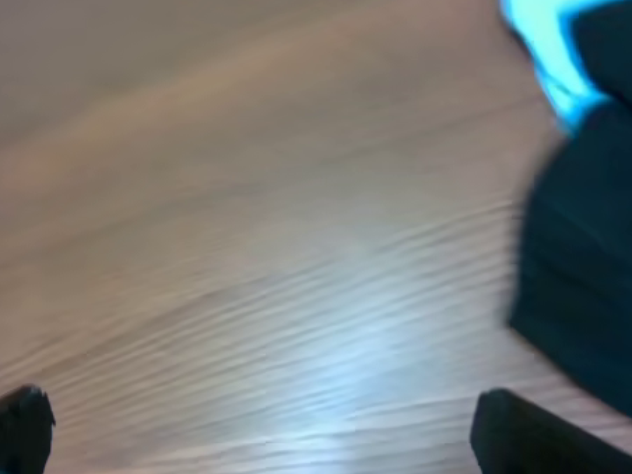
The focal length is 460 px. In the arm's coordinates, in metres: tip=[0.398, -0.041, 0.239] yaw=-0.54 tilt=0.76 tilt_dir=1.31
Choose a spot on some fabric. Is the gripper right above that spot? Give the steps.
Fabric: at (611, 311)
Going straight down, the gripper lands at: (350, 394)
Gap right in the picture ≈ 0.171 m
Gap up in the picture ≈ 0.053 m
Picture right, in the arm's axes = (cos(yaw), sin(yaw)) = (cos(-0.54), sin(-0.54)) = (0.858, -0.514)
Picture up, in the arm's axes = (-sin(yaw), cos(yaw)) = (0.514, 0.858)
Move = gap right × picture right + gap up × picture up = 0.171 × (0.858, -0.514) + 0.053 × (0.514, 0.858) = (0.174, -0.042) m
Goal = tip + move = (0.398, -0.041) + (0.174, -0.042) = (0.572, -0.083) m
Length of the move = √(0.174² + (-0.042)²) = 0.179 m
Lined up (within 0.02 m)? 0.179 ≥ 0.02, so no
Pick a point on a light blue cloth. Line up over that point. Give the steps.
Light blue cloth: at (540, 16)
Going straight down, the gripper lands at: (350, 394)
Gap right in the picture ≈ 0.166 m
Gap up in the picture ≈ 0.291 m
Picture right, in the arm's axes = (cos(yaw), sin(yaw)) = (cos(-0.54), sin(-0.54)) = (0.858, -0.514)
Picture up, in the arm's axes = (-sin(yaw), cos(yaw)) = (0.514, 0.858)
Move = gap right × picture right + gap up × picture up = 0.166 × (0.858, -0.514) + 0.291 × (0.514, 0.858) = (0.292, 0.164) m
Goal = tip + move = (0.398, -0.041) + (0.292, 0.164) = (0.690, 0.123) m
Length of the move = √(0.292² + 0.164²) = 0.335 m
Lined up to begin with (within 0.02 m)? 0.335 ≥ 0.02, so no
